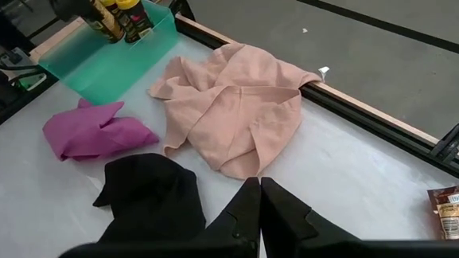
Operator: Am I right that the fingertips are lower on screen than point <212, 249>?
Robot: no
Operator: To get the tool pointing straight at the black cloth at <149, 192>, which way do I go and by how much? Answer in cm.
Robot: left 13.4, down 13.6
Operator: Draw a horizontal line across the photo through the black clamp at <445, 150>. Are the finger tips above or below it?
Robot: below
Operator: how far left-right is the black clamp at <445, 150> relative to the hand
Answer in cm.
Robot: right 26.3
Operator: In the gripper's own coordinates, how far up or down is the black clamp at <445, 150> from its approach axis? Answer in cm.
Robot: down 7.1
